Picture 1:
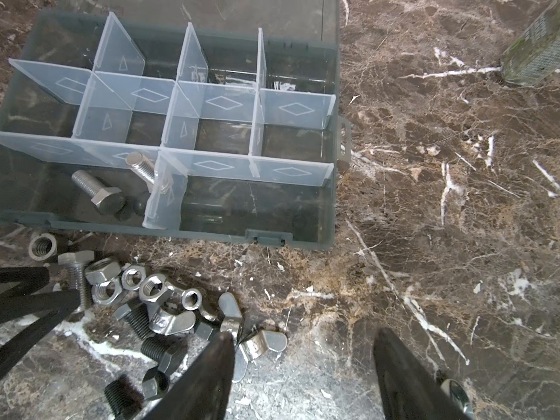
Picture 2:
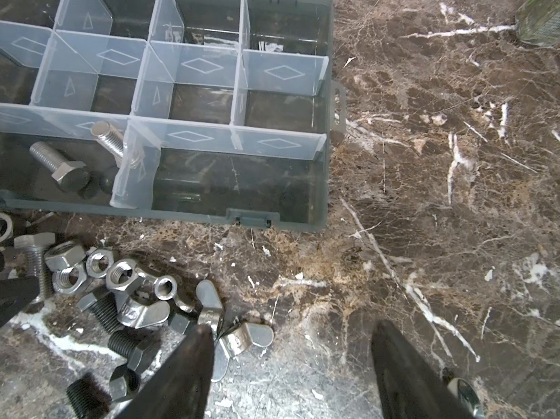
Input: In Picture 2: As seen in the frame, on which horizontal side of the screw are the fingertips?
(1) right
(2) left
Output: (1)
